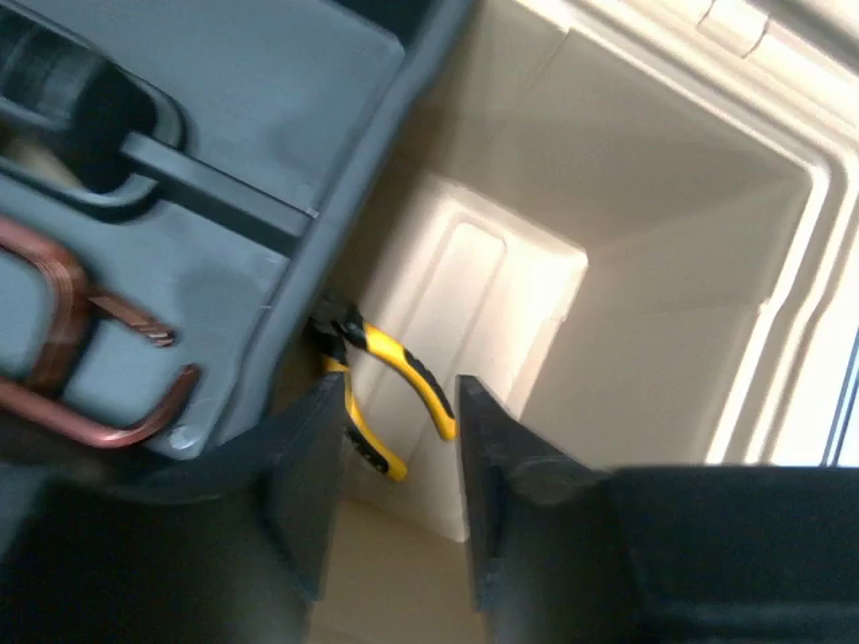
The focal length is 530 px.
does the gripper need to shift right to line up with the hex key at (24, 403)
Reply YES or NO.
NO
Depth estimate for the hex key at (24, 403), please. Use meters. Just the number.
0.155
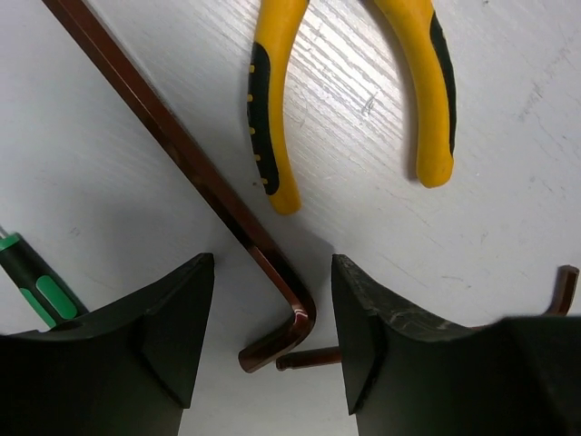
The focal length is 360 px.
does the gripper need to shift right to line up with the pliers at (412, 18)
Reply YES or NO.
YES
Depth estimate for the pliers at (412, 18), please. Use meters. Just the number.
0.113
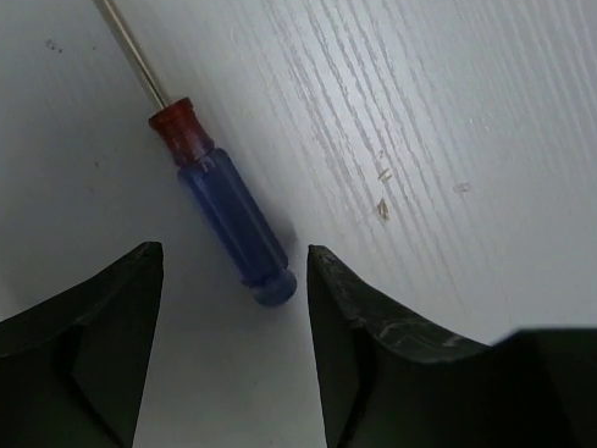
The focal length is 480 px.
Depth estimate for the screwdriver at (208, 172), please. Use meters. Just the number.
0.150
